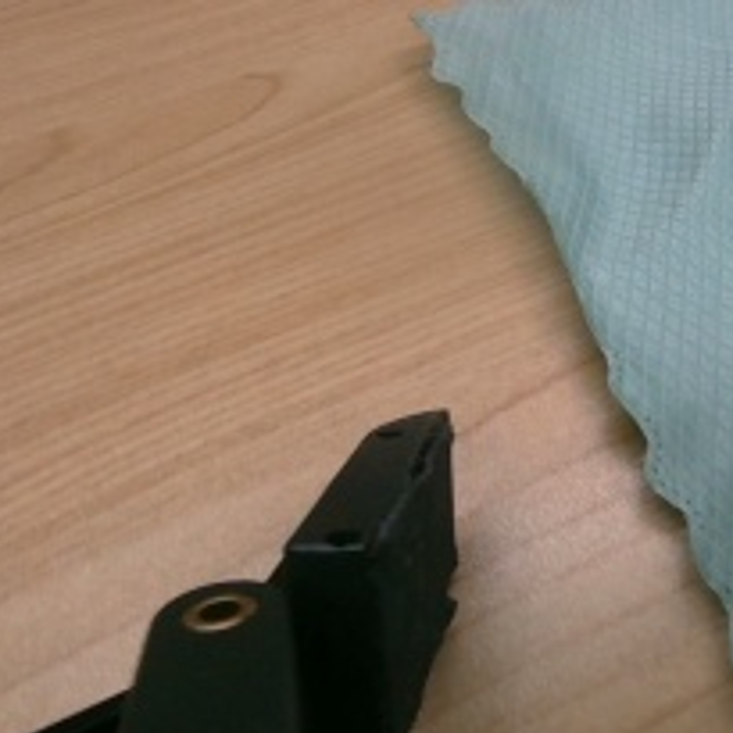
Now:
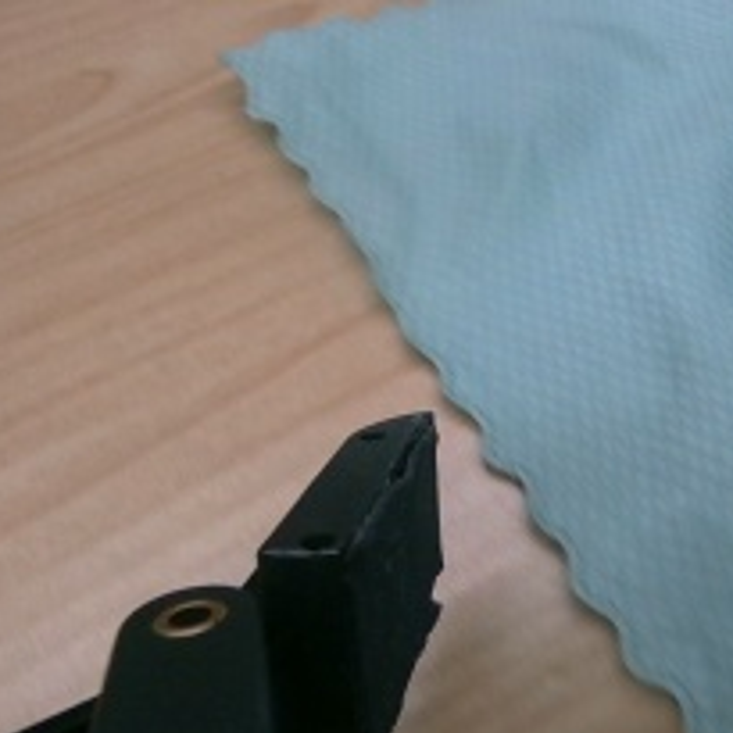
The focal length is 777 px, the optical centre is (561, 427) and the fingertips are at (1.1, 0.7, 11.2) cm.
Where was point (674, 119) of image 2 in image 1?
out of view
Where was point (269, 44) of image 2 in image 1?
[463, 10]
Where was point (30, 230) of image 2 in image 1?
[189, 249]
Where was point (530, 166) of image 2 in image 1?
[731, 154]
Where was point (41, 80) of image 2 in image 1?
[205, 82]
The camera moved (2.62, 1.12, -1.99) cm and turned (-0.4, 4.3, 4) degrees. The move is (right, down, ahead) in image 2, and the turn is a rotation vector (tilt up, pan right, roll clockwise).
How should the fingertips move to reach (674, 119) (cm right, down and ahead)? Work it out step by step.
In image 1: out of view, so can't triangulate
Estimated depth: about 17.3 cm
Right of the camera = (x - centre x) * depth / focal length = (674 - 561) * 17.3 / 777 = 2.5 cm
Down from the camera = (y - centre y) * depth / focal length = (119 - 427) * 17.3 / 777 = -6.9 cm
From the fingertips = (right, down, depth) - fingertips = (2.5, -6.9, 17.3) - (1.1, 0.7, 11.2) = (1.4, -7.6, 6.1) cm
Would the fingertips close on that exact spot? no
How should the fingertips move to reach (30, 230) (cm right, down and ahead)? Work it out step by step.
In image 1: (189, 249)
Lens distortion: small
Corrected for the turn = (189, 249) rotated by (0.4, -4.3, -4) degrees = (101, 265)
Shift in x = 101 - 30 = 71 px
Pixels from centre = 101 - 561 = -460 px
Depth = (focal length * move right - pixels from centre * move ahead) / shift = (777 * 2.62 - (-460) * (-1.99)) / 71 = (2035.74 - 915.4) / 71 = 1120.34 / 71 = 15.8 cm
Right of the camera = (x - centre x) * depth / focal length = (30 - 561) * 15.8 / 777 = -10.8 cm
Down from the camera = (y - centre y) * depth / focal length = (230 - 427) * 15.8 / 777 = -4.0 cm
From the fingertips = (right, down, depth) - fingertips = (-10.8, -4.0, 15.8) - (1.1, 0.7, 11.2) = (-11.9, -4.7, 4.6) cm
Would the fingertips close on that exact spot? no
